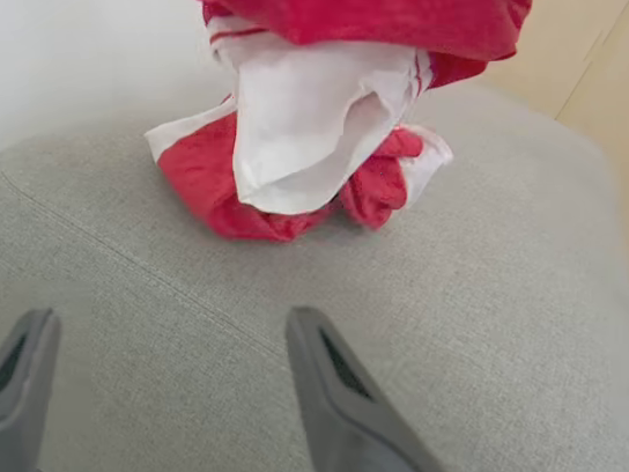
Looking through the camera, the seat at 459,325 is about 0.417 m away.
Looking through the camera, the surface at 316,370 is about 0.093 m away.
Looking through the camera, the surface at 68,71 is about 0.757 m away.
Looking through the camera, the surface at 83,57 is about 0.776 m away.
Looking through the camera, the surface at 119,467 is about 0.384 m away.
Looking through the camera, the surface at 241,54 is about 0.336 m away.
